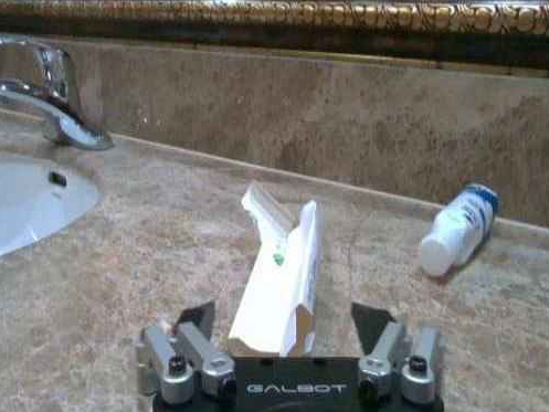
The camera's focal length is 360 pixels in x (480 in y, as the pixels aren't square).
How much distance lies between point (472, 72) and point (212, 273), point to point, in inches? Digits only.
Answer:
13.1
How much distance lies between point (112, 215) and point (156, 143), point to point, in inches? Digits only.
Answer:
10.1
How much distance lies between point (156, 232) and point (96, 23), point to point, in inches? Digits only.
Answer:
16.4
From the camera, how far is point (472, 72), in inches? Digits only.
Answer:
16.1
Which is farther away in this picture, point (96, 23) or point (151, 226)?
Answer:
point (96, 23)
